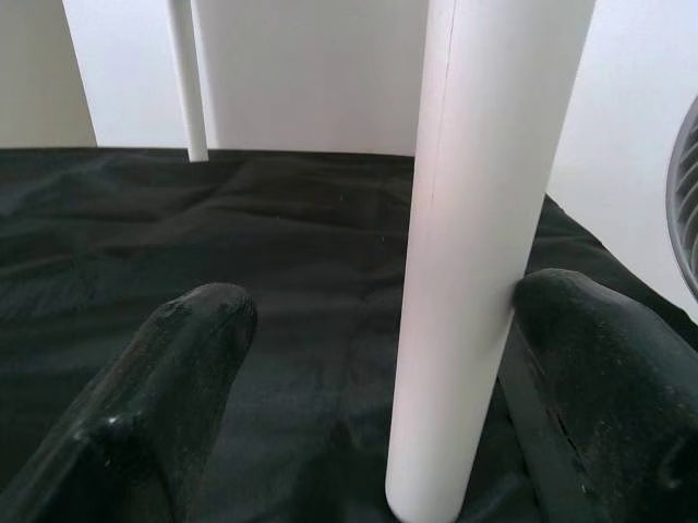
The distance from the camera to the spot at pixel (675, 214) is 23.9 centimeters.
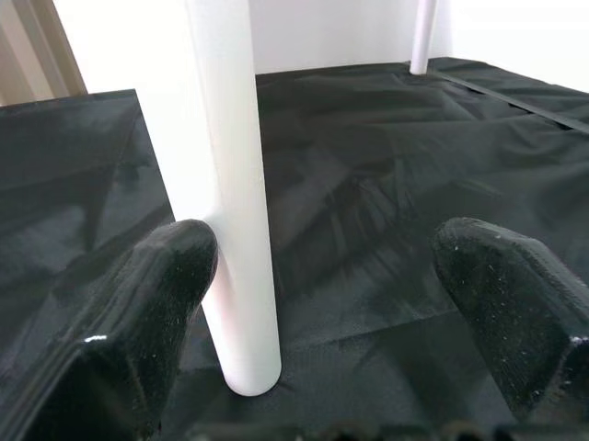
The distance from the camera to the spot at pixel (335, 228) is 22.5 centimeters.
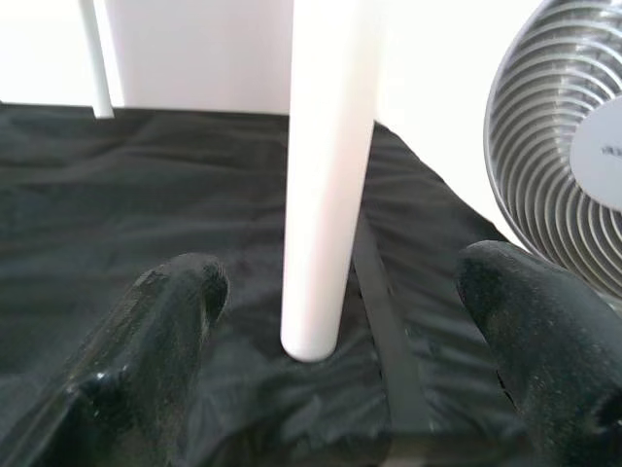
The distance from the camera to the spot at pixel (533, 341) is 7.1 centimeters.
